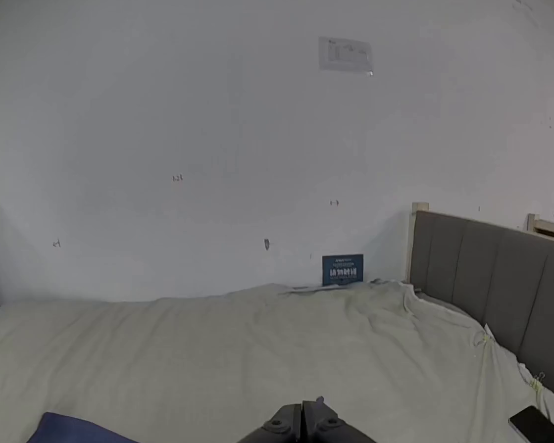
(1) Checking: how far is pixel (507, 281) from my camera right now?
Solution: around 50.0 cm
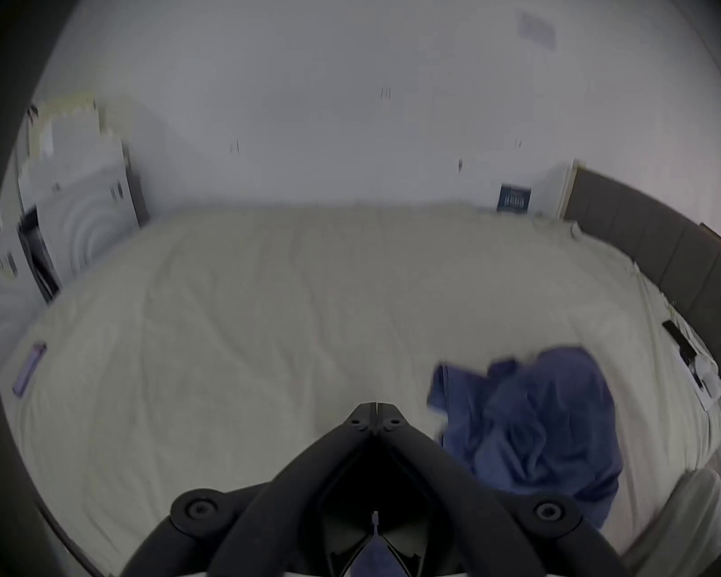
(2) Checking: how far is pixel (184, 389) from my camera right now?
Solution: around 27.6 cm
